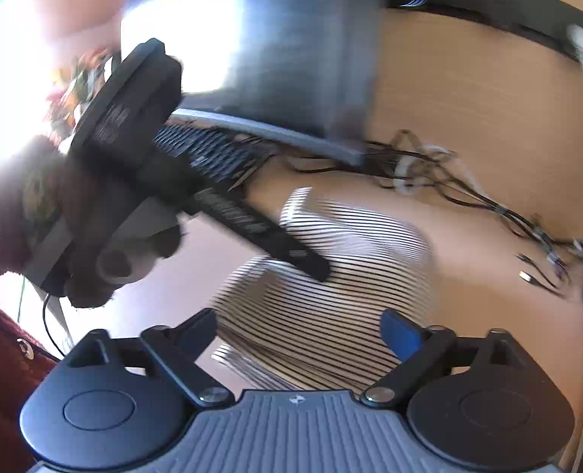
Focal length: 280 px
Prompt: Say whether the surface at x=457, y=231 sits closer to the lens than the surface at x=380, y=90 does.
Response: yes

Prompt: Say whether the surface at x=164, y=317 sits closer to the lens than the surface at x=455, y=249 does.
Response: yes

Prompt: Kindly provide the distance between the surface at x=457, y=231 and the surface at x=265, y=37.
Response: About 368 mm apart.

